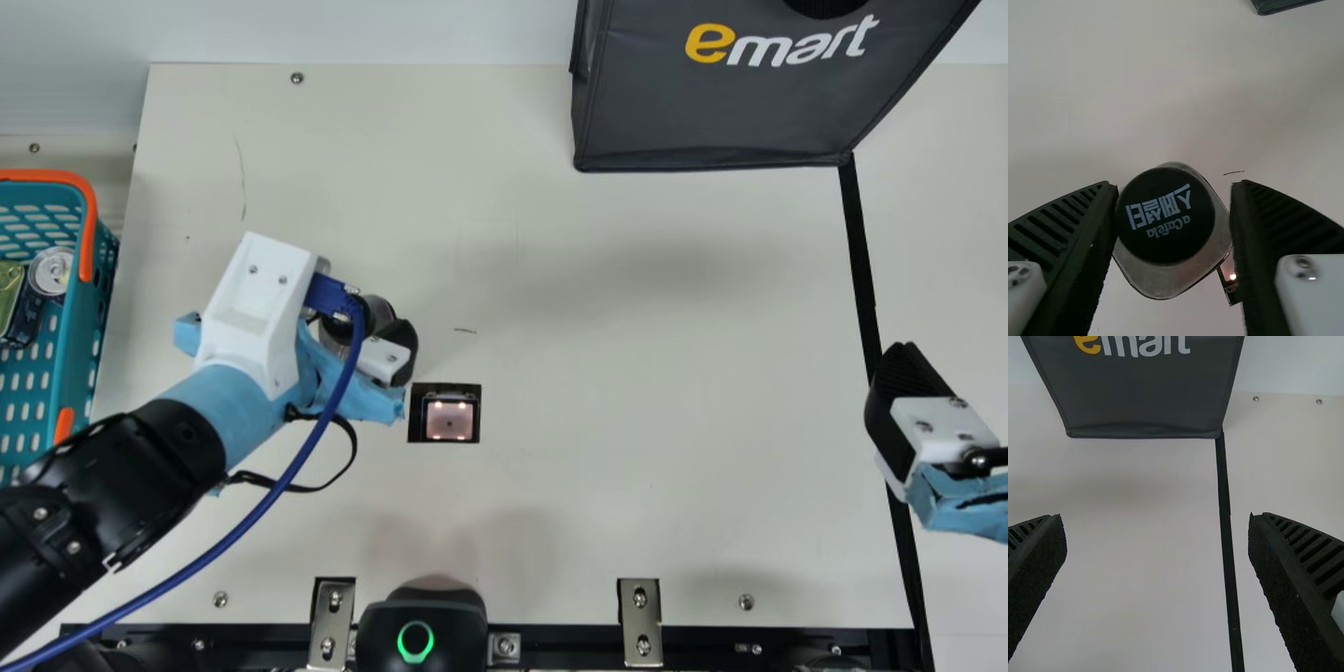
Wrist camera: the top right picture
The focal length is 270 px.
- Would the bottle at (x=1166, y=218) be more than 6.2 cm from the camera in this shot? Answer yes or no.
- Yes.
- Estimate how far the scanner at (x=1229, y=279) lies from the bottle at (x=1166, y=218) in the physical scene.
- 18.0 cm.
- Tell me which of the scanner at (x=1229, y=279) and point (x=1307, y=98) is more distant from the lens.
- Point (x=1307, y=98).
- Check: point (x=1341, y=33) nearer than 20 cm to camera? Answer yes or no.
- No.
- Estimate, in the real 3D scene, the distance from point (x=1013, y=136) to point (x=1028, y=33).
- 13.3 cm.
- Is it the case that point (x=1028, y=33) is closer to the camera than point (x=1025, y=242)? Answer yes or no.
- No.
